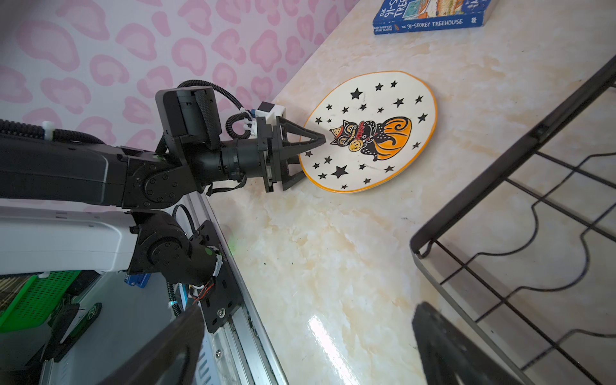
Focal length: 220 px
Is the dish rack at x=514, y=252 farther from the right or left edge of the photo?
left
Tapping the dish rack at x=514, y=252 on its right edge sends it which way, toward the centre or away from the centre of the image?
toward the centre
